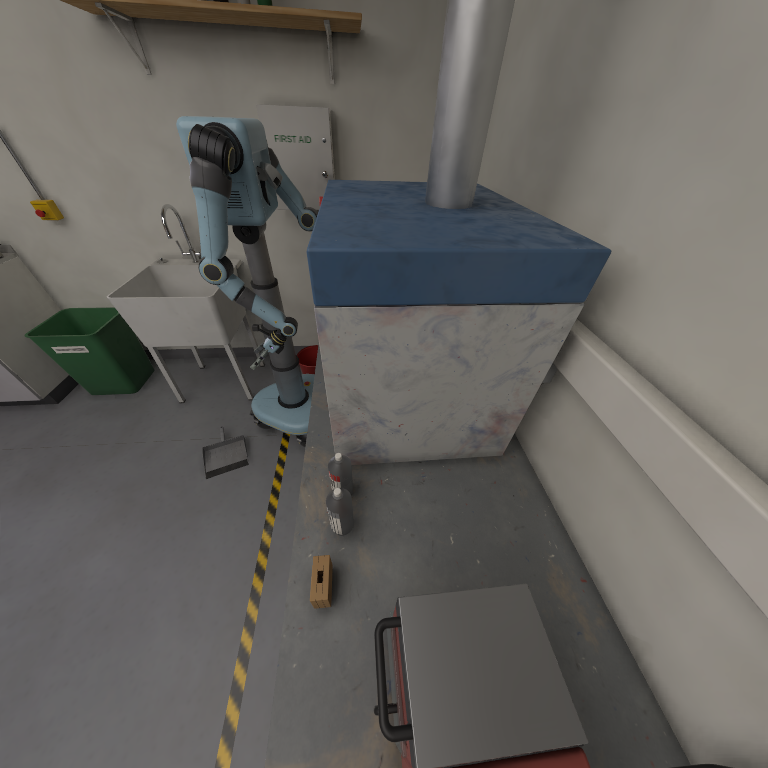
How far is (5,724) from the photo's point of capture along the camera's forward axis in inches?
40.13

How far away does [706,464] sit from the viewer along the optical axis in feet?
1.311

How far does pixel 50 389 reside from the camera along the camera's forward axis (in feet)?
6.800

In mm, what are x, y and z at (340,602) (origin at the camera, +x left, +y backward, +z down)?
(94, -622, 472)

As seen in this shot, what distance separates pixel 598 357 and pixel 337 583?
734 millimetres

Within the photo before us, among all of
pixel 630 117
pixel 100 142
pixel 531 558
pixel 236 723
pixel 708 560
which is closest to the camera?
pixel 708 560

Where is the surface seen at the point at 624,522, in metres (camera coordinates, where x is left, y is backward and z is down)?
(-0.488, -0.584, 0.281)

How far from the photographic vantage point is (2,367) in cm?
180.6

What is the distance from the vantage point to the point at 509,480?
2.785 ft

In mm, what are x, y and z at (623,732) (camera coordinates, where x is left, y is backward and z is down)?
(-416, -500, 606)

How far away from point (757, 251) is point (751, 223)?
4.0 cm

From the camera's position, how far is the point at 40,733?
1.007 metres

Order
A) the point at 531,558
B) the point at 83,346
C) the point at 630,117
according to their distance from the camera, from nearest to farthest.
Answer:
the point at 630,117 → the point at 531,558 → the point at 83,346

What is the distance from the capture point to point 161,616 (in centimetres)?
125.1

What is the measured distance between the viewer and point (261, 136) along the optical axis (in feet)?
3.477

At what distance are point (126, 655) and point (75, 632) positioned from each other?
0.264 metres

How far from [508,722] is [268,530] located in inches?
57.35

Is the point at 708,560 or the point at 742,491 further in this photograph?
the point at 708,560

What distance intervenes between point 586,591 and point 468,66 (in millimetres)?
1107

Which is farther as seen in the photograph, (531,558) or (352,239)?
(531,558)

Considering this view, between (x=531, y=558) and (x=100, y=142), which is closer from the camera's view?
(x=531, y=558)

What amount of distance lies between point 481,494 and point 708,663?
449 mm

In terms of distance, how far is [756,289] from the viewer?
1.244 ft
